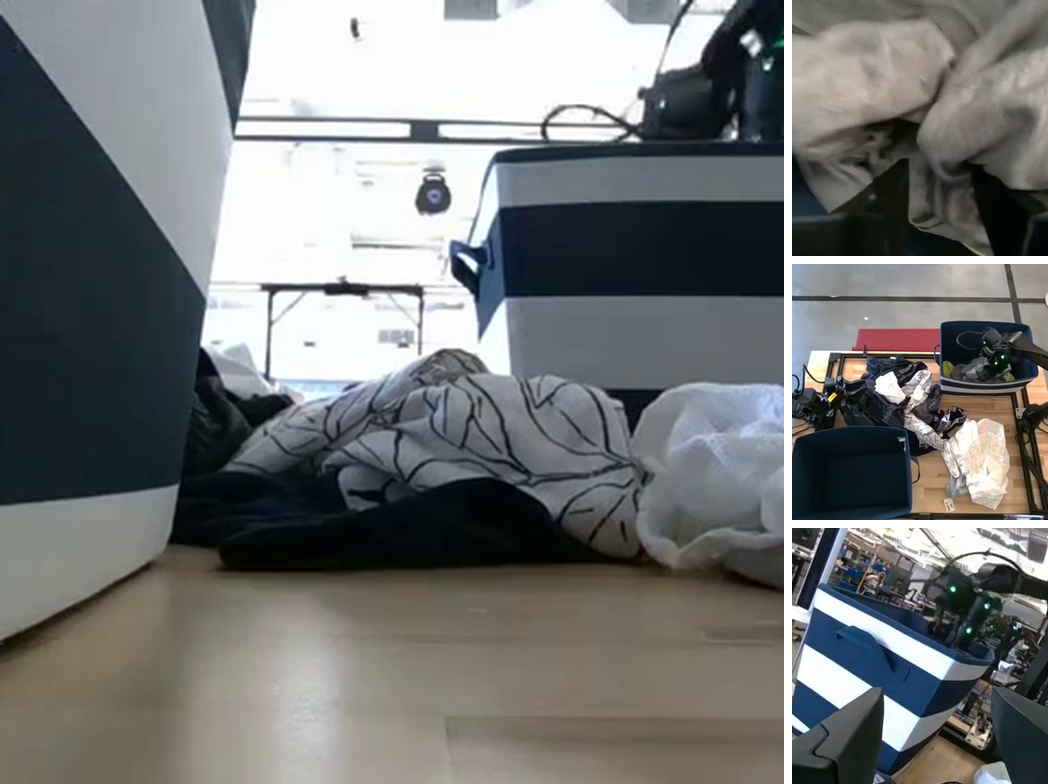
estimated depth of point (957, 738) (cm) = 79.0
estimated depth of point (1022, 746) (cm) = 8.3
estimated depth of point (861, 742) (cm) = 7.4
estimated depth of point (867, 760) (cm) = 8.1
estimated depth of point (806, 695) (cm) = 50.4
